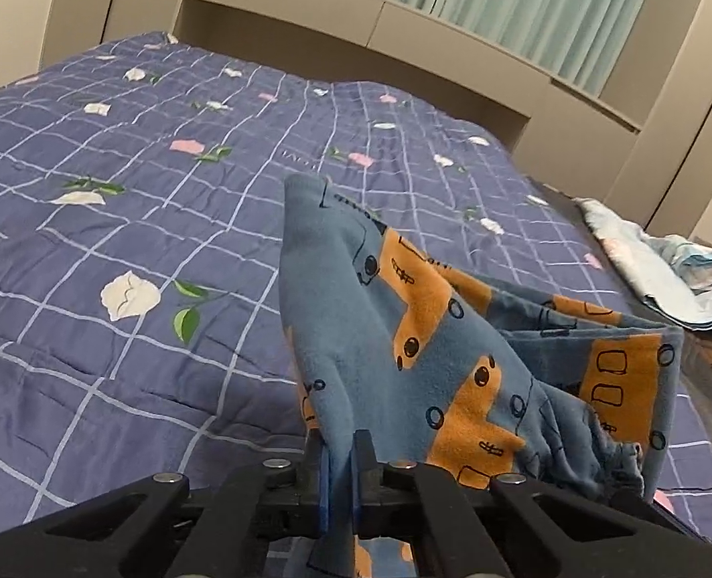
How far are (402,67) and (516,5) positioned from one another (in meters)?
0.73

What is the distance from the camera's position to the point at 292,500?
0.10 meters

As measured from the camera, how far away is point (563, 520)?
3.15 inches

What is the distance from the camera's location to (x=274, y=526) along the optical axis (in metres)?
0.10

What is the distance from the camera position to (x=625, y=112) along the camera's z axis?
75.67 inches

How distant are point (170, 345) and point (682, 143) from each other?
2.25 metres

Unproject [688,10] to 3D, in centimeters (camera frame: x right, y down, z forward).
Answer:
(142.1, -122.2, 155.2)

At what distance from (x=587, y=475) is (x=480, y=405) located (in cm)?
6.4

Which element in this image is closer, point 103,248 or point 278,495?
point 278,495

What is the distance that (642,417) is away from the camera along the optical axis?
0.676 feet

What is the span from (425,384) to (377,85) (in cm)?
120.4

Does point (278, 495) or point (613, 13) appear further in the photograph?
point (613, 13)

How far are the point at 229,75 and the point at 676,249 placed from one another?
3.738 feet

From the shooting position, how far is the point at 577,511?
79 mm

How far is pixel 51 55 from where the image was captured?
1571mm

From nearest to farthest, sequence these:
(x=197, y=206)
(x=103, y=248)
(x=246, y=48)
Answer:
(x=103, y=248)
(x=197, y=206)
(x=246, y=48)

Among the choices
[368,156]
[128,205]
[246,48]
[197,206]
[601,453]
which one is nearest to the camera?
[601,453]

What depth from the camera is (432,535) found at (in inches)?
2.91

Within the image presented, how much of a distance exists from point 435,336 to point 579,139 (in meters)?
1.94

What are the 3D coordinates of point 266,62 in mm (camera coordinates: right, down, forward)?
(-337, -883, 1789)

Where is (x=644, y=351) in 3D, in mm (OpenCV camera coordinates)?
(140, 28, 213)

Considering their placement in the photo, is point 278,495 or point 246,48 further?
point 246,48

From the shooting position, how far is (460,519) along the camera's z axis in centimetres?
7.9
